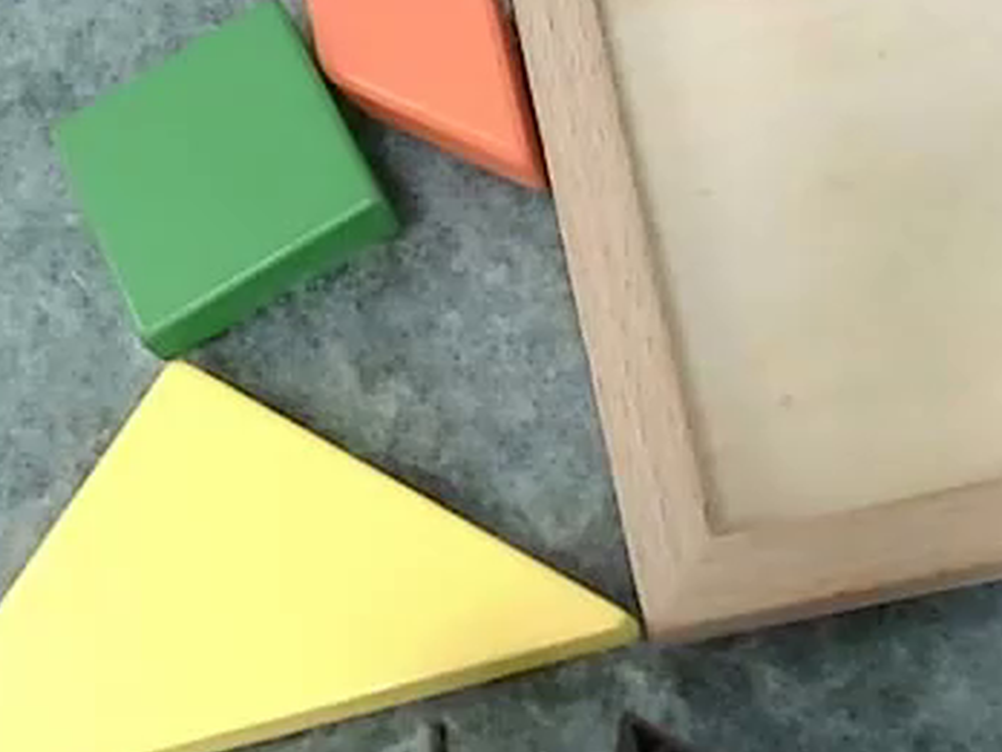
If pixel rows were numbered from the bottom of the photo upward, which of the green square or the yellow triangle would sit on a lower-numbered row?
Answer: The yellow triangle.
If I poke the yellow triangle on its left side, will it slide toward the centre of the photo?
Answer: Yes.
Should the camera pan right to bring the green square to the centre of the shot?
Answer: No.
